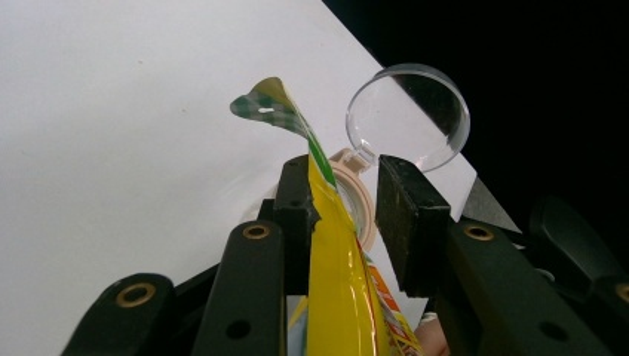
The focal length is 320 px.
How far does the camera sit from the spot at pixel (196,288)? It's about 7.0 centimetres away.
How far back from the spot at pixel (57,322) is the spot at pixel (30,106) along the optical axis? Roughly 3.5 centimetres.
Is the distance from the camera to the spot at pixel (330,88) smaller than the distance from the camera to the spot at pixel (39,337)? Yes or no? No.
